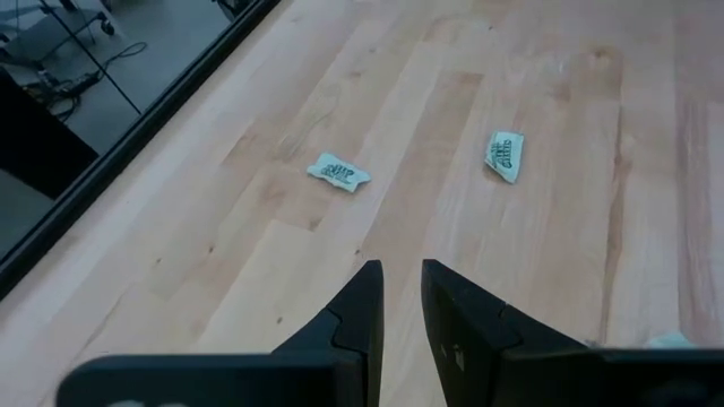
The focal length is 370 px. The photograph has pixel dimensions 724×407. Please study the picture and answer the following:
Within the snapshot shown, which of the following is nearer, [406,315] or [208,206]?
[406,315]

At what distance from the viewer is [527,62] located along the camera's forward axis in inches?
16.45

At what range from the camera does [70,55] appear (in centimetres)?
231.2

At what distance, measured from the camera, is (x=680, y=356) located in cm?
3.5

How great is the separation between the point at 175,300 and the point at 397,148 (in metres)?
0.248

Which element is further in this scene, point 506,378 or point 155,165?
point 155,165

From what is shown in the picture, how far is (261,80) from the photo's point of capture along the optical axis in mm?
470

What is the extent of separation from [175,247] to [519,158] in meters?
0.335

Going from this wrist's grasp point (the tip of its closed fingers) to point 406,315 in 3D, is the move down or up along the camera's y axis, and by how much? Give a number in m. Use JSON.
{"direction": "down", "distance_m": 0.064}

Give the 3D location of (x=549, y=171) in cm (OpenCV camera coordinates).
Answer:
(16.8, -3.3, 33.2)

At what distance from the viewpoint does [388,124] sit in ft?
1.294

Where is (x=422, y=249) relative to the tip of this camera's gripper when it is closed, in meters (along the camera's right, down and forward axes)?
(0.038, 0.016, 0.198)

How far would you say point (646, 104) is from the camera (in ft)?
1.180

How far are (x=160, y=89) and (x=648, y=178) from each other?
7.237 feet

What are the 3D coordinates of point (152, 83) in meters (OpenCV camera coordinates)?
(-1.172, -0.684, 2.000)

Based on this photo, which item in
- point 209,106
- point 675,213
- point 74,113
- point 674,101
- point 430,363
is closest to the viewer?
point 430,363

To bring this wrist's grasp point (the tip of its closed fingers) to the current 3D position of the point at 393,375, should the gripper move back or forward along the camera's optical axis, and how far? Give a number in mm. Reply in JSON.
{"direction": "forward", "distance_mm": 147}

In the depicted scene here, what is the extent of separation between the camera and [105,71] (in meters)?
2.116

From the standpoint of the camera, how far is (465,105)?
0.394 meters

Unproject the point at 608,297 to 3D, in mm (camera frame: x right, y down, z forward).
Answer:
(177, 66, 264)

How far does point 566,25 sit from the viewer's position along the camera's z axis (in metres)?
0.445

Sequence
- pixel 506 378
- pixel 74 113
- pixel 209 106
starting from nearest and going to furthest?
pixel 506 378 → pixel 209 106 → pixel 74 113

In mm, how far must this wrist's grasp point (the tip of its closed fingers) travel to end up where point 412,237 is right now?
207

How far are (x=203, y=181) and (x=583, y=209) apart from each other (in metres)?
0.365

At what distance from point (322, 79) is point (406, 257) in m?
0.264

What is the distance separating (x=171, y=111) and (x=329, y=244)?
0.292m

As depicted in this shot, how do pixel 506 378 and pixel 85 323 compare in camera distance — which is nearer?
pixel 506 378
